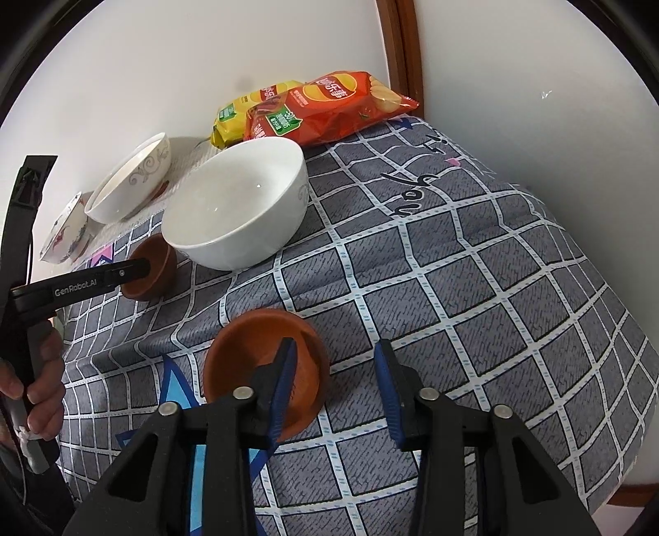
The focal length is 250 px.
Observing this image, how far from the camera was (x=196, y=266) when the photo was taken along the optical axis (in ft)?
0.687

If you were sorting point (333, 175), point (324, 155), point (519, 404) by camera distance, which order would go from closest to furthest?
point (519, 404) → point (333, 175) → point (324, 155)

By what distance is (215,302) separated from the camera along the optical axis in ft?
0.551

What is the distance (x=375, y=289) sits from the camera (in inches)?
6.27

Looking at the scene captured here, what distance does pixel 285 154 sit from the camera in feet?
0.600

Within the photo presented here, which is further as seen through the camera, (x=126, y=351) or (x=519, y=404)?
(x=126, y=351)

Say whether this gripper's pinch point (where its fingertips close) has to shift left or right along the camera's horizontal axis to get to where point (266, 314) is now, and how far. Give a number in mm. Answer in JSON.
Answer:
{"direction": "left", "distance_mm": 39}

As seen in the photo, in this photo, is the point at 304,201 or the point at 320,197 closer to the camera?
the point at 304,201

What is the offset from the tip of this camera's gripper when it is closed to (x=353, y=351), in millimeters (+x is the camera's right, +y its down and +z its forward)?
(10, 4, 14)

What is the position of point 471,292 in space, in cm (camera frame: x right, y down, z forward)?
(8.7, 0.7, 14.4)

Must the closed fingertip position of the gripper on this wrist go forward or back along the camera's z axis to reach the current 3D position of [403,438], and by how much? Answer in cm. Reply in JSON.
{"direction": "back", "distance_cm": 7.2}

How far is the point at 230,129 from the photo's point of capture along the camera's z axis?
29.8 centimetres

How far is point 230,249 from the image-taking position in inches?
5.72

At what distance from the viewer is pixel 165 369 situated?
6.24 inches

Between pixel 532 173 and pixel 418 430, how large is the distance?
1.212 feet

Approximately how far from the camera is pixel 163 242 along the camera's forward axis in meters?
0.198

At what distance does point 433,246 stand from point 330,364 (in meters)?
0.106

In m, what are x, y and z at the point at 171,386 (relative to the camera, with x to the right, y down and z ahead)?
(-0.124, 0.081, 0.152)

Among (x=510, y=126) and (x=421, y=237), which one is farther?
(x=510, y=126)

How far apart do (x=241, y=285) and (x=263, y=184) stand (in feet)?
0.314

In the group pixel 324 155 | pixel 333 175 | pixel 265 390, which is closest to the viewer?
pixel 265 390

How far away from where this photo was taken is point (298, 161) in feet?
0.529

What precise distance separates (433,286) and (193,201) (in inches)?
8.09

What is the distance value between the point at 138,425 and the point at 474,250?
0.297 meters

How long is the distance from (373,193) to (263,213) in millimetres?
108

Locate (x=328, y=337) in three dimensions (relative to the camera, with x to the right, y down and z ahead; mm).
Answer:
(-4, 34, 152)

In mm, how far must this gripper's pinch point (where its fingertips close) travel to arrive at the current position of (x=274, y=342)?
38
